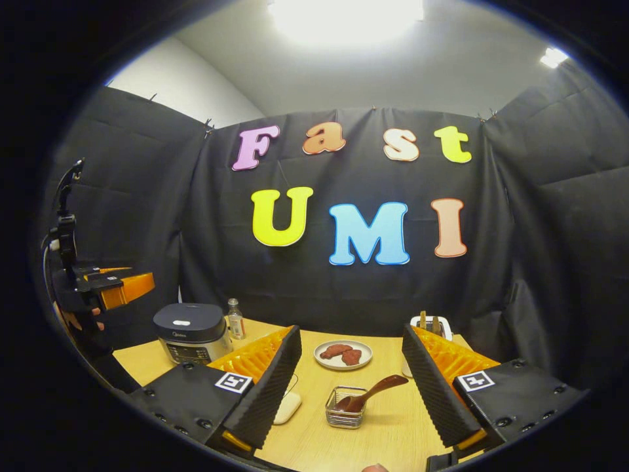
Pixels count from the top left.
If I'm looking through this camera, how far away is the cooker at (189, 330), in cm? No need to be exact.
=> 40cm
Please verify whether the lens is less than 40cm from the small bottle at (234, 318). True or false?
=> false
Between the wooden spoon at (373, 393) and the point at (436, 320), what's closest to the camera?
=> the wooden spoon at (373, 393)
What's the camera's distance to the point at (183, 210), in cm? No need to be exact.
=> 116cm
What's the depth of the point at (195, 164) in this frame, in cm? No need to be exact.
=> 124cm
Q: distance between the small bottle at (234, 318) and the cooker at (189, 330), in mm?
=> 357mm
